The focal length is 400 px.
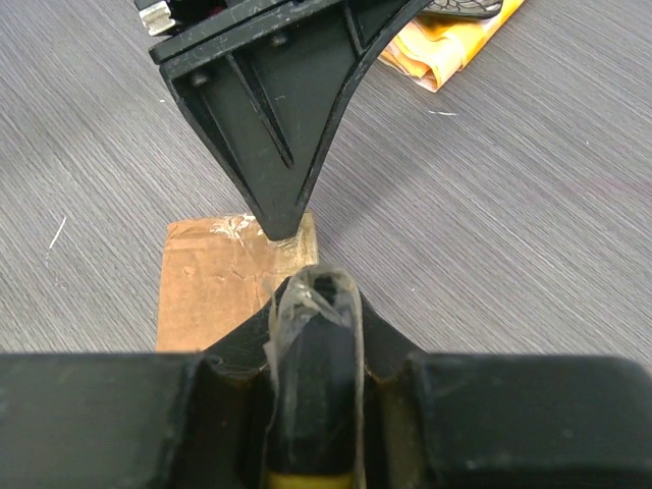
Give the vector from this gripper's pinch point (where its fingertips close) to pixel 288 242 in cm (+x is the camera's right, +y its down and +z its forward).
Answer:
(-1.5, -1.8, 3.8)

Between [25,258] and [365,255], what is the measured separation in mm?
226

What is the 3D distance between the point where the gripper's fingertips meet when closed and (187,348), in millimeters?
65

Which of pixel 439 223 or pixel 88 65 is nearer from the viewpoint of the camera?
pixel 439 223

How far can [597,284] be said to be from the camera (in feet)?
0.859

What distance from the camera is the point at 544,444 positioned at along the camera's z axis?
0.096 feet

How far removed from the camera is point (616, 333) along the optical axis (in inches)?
9.84

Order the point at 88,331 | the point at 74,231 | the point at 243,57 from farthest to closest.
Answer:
the point at 74,231, the point at 88,331, the point at 243,57

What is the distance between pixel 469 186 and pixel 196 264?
20.0 cm

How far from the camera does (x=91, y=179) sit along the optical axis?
0.286 metres

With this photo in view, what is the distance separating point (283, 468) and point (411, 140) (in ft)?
0.899

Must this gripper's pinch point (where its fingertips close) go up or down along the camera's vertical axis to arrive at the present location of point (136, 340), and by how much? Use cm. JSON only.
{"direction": "down", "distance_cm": 4.2}

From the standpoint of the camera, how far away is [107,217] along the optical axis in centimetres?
27.5

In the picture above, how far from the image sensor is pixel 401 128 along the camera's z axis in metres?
0.305

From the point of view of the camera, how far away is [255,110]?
14.1cm

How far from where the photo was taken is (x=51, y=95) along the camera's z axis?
31.4cm

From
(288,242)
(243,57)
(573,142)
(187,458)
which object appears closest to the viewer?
(187,458)

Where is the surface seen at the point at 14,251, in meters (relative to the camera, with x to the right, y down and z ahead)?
(-0.210, 0.005, 0.265)

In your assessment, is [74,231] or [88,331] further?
[74,231]

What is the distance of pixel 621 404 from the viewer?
31mm

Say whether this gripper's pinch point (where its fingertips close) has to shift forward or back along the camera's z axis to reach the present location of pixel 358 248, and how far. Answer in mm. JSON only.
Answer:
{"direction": "forward", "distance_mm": 119}

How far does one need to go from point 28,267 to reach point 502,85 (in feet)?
1.233

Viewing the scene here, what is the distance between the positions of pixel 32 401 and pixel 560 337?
0.917 feet

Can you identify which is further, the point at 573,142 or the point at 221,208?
the point at 573,142

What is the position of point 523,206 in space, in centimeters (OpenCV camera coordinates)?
(13.9, -2.7, 28.3)

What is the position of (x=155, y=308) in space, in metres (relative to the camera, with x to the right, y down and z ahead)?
(-0.109, 0.041, 0.252)

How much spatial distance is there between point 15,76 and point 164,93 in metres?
0.124
